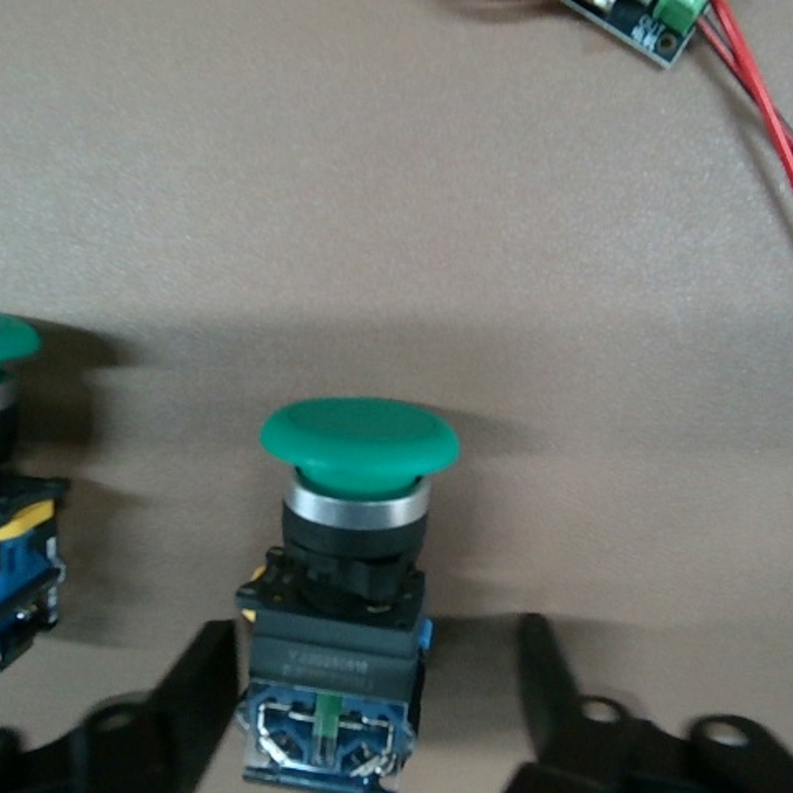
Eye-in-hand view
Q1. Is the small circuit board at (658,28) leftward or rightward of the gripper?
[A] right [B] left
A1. A

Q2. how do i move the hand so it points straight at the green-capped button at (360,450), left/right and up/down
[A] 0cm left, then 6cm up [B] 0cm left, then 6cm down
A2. A

